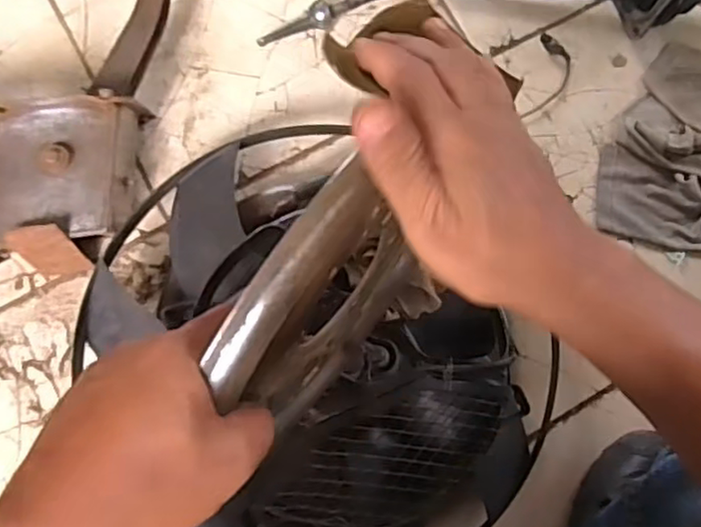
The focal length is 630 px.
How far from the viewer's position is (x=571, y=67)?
735 mm

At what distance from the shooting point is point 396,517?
1.832 feet

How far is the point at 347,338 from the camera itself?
53.8 cm

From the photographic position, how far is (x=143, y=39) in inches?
28.38

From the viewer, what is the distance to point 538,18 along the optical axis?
0.73 meters

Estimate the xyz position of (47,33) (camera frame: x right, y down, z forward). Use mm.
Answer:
(-333, -262, 801)

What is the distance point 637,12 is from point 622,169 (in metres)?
0.20

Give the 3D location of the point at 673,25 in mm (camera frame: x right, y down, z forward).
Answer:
(403, -297, 731)

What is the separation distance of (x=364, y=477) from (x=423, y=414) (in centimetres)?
7.7

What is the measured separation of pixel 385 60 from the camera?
0.970 feet

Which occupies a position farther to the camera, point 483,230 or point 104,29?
point 104,29

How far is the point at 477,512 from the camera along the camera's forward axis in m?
0.63

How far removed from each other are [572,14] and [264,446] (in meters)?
0.66

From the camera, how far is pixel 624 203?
0.70 meters

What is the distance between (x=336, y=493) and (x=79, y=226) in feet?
1.23

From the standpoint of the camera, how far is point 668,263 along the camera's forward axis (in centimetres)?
68.5

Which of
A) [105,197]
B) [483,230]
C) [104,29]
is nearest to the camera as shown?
[483,230]

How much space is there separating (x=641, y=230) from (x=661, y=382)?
49.4 centimetres

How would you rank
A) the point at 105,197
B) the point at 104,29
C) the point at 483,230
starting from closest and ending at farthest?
the point at 483,230, the point at 105,197, the point at 104,29

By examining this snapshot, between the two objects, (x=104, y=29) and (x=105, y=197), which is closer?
(x=105, y=197)

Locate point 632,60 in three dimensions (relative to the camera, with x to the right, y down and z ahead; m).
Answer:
(0.348, -0.250, 0.728)

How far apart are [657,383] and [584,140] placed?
0.53 m
